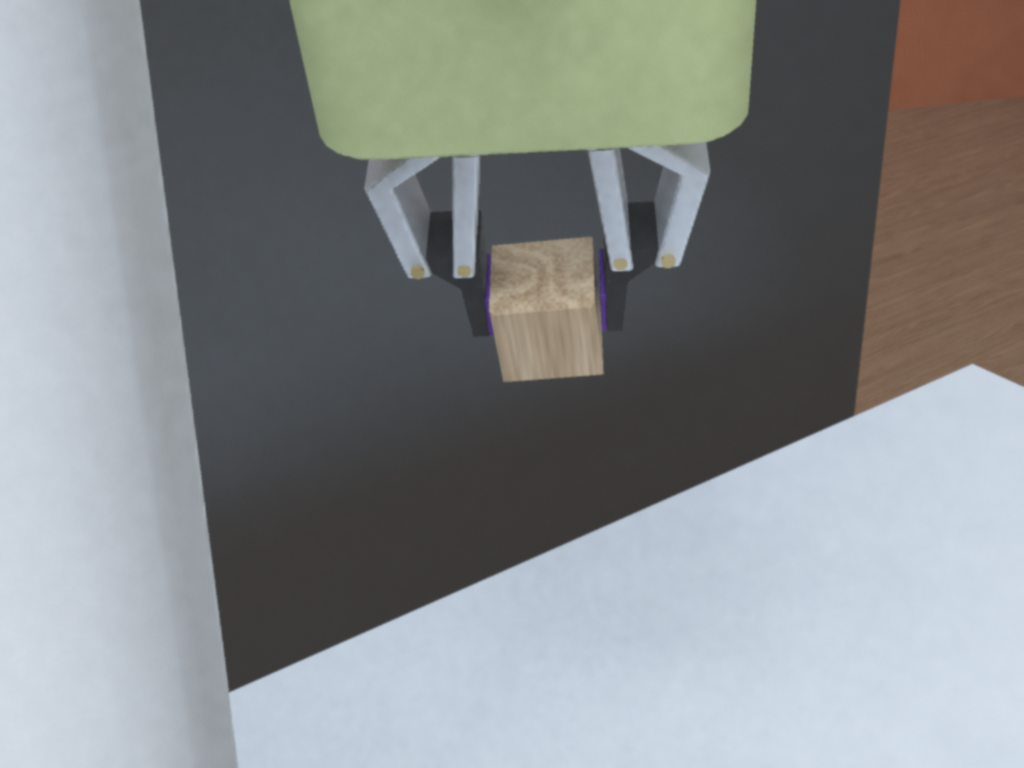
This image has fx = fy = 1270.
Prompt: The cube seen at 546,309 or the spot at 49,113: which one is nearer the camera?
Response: The spot at 49,113.

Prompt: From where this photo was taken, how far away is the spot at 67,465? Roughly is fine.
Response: ~13 cm.

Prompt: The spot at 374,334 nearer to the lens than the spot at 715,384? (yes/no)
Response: Yes.

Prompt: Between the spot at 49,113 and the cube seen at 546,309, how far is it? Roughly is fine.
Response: ~30 cm.

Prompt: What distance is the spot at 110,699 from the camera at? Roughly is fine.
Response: ~15 cm.

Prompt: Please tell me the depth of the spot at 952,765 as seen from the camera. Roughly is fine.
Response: ~58 cm.

